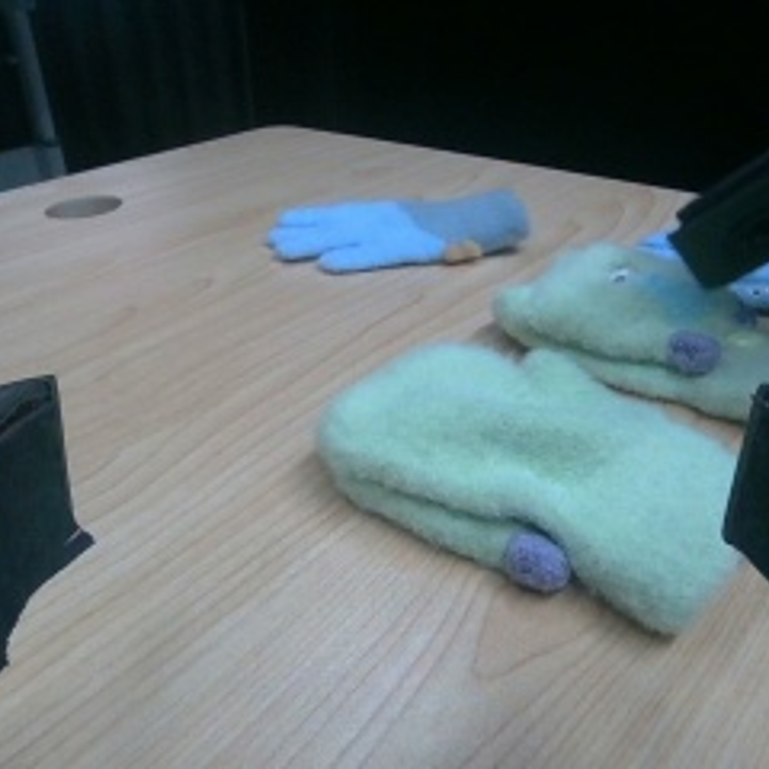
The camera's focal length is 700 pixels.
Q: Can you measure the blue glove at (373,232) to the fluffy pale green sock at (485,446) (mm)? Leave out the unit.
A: 201
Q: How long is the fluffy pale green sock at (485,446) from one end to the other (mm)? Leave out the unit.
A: 102
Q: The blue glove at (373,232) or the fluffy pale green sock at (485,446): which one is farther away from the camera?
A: blue glove
